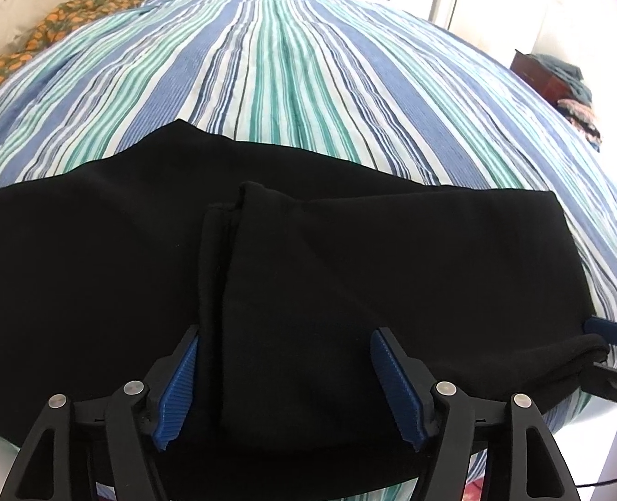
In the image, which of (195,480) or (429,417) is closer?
(429,417)

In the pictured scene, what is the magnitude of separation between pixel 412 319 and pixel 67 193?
0.783ft

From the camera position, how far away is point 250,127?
25.2 cm

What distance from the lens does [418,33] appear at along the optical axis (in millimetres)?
681

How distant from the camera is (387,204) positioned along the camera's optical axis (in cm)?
17.4

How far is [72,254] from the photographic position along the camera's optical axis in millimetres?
129

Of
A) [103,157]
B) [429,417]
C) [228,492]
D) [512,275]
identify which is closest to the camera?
[429,417]

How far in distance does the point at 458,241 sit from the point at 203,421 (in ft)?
0.58

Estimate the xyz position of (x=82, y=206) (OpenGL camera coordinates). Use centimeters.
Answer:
(-15.0, 3.1, -14.4)

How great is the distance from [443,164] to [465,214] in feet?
0.33

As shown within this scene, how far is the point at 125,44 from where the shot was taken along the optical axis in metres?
0.42

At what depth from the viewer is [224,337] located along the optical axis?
0.11 m

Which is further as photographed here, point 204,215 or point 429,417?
point 204,215

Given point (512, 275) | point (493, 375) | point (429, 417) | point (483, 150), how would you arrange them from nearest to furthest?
point (429, 417) < point (493, 375) < point (512, 275) < point (483, 150)

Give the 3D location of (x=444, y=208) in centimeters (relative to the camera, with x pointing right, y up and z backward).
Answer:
(9.4, 2.9, -17.9)

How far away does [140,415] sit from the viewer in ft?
0.19

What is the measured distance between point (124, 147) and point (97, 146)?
0.04m

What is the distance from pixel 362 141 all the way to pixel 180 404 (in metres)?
0.26

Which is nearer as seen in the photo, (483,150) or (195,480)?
(195,480)

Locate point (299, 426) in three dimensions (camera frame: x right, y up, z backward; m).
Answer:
(-0.003, -0.071, -0.100)

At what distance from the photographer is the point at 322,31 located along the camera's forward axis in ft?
1.58

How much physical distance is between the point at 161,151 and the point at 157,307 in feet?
0.42

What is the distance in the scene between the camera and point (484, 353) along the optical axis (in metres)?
0.13
